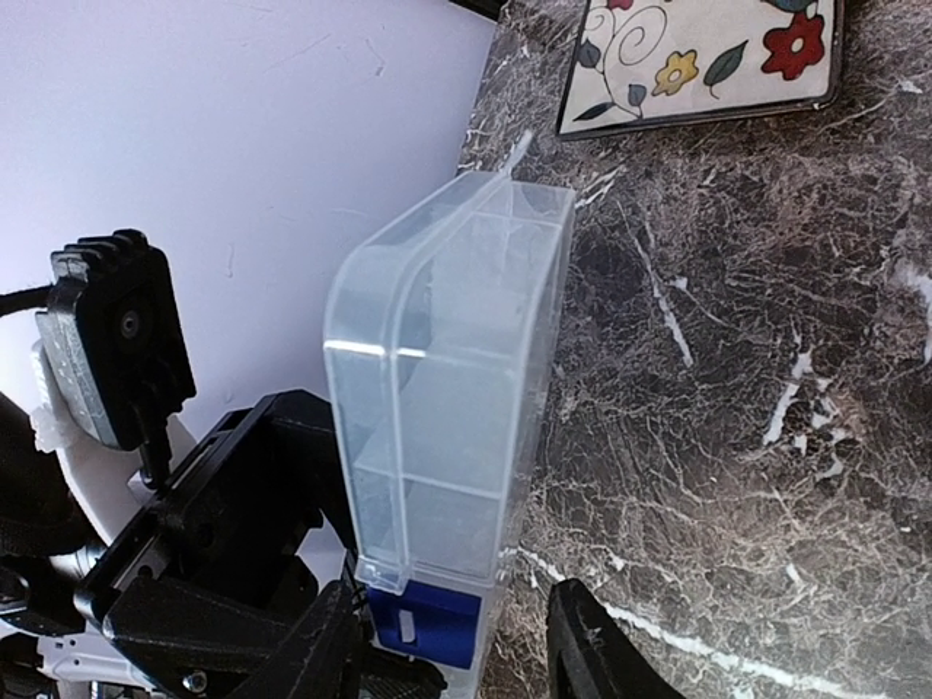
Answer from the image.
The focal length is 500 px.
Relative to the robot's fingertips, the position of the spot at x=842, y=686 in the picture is lower.
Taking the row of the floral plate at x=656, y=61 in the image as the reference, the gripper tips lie below it.
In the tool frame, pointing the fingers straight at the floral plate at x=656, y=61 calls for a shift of 11.8 centimetres to the right and 13.6 centimetres up.
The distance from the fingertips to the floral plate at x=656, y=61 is 29.3 centimetres.
